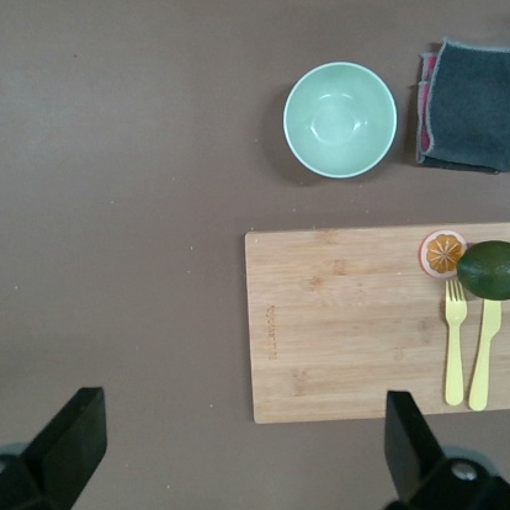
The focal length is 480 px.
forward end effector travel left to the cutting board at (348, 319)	15.7 inches.
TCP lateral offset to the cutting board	3.7 inches right.
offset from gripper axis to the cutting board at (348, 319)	3.7 inches right, 3.8 inches down.
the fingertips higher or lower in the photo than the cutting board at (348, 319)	Lower.
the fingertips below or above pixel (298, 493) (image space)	Above.
